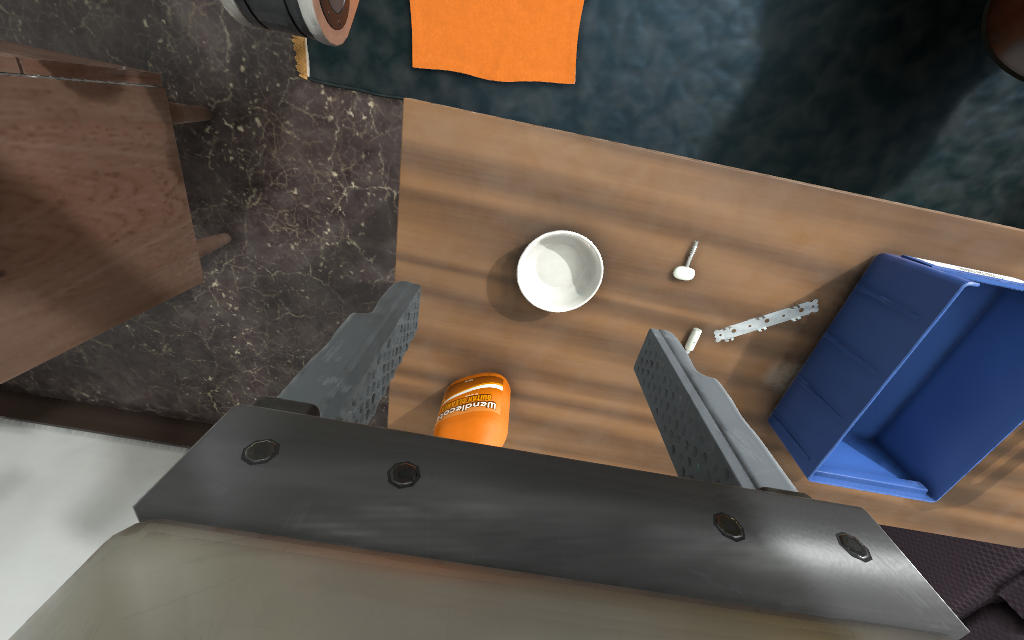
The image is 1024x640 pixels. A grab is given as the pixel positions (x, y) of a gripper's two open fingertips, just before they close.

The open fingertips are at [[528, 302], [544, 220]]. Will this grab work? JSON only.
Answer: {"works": true}

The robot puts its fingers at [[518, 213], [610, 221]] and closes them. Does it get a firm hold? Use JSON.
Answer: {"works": false, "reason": "slips"}

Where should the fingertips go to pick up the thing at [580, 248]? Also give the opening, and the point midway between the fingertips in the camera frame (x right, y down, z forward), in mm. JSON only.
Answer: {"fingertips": [[515, 246], [604, 254]], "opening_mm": 90, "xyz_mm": [48, -70, 390]}

